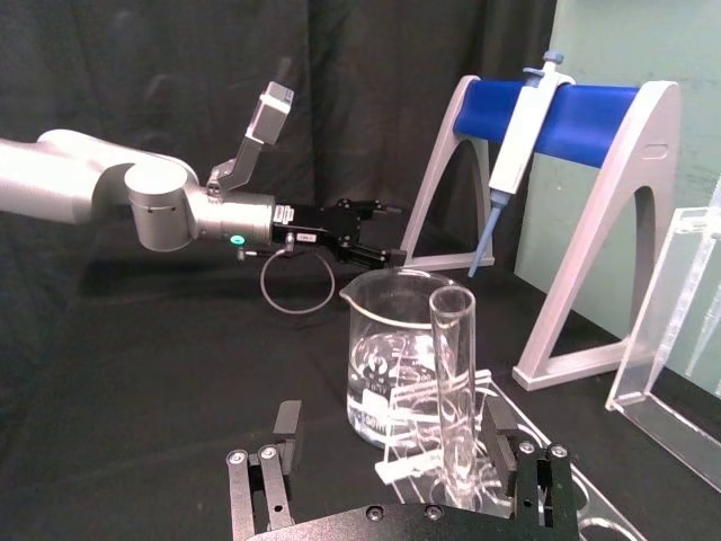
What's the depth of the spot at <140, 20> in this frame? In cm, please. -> 72.5 centimetres
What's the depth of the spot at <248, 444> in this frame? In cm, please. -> 34.9 centimetres
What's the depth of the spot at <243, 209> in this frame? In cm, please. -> 47.0 centimetres
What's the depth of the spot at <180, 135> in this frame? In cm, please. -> 81.4 centimetres
